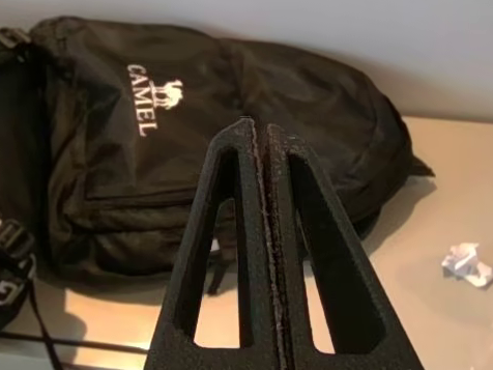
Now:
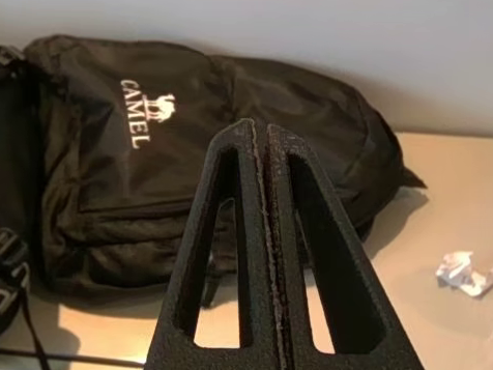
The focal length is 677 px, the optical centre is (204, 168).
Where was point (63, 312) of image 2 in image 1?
[70, 297]
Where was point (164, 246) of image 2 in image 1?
[170, 234]
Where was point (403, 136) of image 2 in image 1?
[413, 122]
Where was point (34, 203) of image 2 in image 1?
[40, 189]
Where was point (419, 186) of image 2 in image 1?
[428, 174]
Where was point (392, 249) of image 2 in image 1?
[397, 237]
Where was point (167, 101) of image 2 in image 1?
[174, 87]
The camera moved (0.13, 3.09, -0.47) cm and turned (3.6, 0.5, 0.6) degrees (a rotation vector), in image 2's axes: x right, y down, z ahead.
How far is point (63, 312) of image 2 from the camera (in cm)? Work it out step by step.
In image 1: (70, 297)
Lens distortion: small
Corrected for the turn = (70, 297) rotated by (-3.6, -0.5, -0.6) degrees = (64, 343)
Shift in y = 343 - 312 = 31 px
Pixels from centre = 343 - 168 = 175 px
Depth = (focal length * move down - pixels from centre * move ahead) / shift = (677 * 3.09 - 175 * (-0.47)) / 31 = (2091.93 - (-82.25)) / 31 = 2174.18 / 31 = 70.1 cm
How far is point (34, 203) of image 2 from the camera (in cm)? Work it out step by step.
In image 1: (40, 189)
Lens distortion: small
Corrected for the turn = (40, 189) rotated by (-3.6, -0.5, -0.6) degrees = (34, 234)
Shift in y = 234 - 203 = 31 px
Pixels from centre = 234 - 168 = 66 px
Depth = (focal length * move down - pixels from centre * move ahead) / shift = (677 * 3.09 - 66 * (-0.47)) / 31 = (2091.93 - (-31.02)) / 31 = 2122.95 / 31 = 68.5 cm
